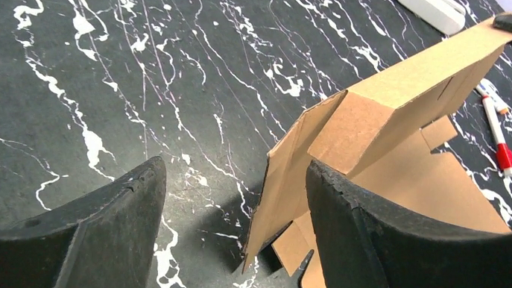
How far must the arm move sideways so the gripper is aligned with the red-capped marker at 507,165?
32.2 cm right to line up with the red-capped marker.
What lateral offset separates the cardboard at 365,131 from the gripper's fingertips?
Around 6.6 cm right.
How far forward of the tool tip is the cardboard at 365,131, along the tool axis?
Approx. 2.1 cm.
